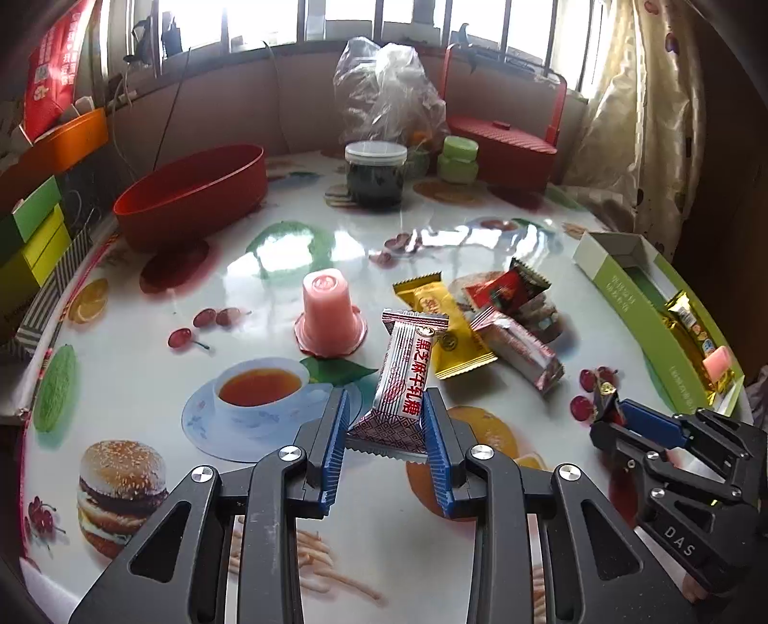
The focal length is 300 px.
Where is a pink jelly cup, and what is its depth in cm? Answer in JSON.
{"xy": [329, 307], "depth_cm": 16.2}
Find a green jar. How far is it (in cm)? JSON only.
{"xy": [458, 159], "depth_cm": 34.1}
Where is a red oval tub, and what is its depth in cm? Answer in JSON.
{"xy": [191, 194], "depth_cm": 22.4}
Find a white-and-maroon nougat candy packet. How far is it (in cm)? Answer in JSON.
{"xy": [401, 378], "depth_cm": 11.9}
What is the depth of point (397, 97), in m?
0.311
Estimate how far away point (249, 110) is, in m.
0.390
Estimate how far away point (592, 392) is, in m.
0.166
